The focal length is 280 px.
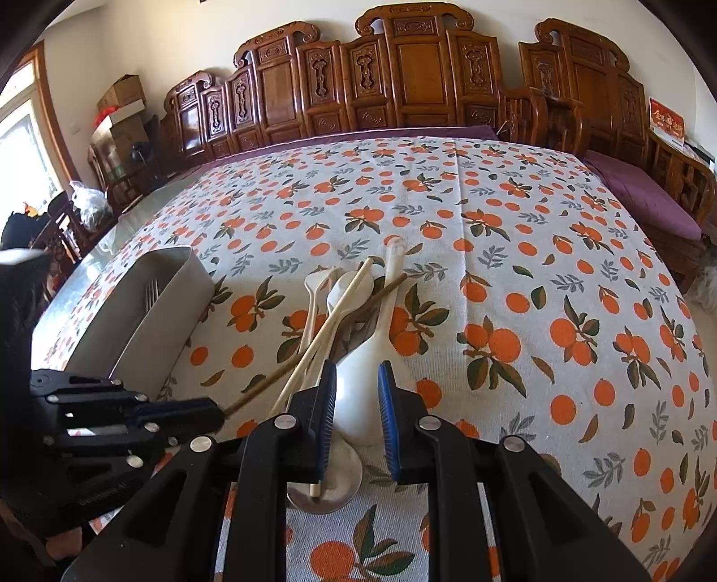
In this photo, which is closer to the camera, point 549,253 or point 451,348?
point 451,348

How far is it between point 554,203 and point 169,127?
2.189m

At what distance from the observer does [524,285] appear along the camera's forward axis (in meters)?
0.206

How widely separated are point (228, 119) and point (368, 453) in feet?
5.674

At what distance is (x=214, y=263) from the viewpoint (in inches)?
12.24

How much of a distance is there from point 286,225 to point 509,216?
27.5cm

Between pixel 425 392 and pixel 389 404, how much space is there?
0.083 meters

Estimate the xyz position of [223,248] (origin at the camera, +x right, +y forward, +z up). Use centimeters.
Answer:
(-17.7, 33.1, 7.1)

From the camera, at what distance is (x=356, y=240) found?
0.285 m

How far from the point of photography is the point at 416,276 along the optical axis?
0.769 feet

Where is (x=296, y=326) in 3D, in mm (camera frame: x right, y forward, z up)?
(-49, 219, -20)

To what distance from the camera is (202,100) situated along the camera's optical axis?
115.7cm

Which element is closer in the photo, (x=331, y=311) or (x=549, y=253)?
(x=331, y=311)

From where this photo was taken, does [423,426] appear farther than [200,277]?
No

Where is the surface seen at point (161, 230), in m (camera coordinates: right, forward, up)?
(-0.407, 0.454, 0.148)

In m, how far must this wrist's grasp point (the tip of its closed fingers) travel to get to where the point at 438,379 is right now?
0.066

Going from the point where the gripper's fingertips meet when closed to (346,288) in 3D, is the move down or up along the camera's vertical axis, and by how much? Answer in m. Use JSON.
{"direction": "up", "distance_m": 0.046}

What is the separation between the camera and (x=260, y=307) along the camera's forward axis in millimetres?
242

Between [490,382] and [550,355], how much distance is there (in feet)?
0.179

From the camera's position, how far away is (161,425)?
10.7 centimetres

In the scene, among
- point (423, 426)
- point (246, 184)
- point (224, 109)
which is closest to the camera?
point (423, 426)

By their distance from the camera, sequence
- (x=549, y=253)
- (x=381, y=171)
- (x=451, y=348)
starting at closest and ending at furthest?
(x=451, y=348)
(x=549, y=253)
(x=381, y=171)

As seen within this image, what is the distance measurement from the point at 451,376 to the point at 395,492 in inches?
3.22

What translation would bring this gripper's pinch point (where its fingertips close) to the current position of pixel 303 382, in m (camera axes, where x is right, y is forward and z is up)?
(-0.035, 0.039, -0.015)

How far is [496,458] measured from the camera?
0.210 ft

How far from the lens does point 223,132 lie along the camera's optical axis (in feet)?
4.147

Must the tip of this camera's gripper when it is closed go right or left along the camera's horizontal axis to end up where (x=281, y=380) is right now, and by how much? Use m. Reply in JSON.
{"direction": "left", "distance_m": 0.055}
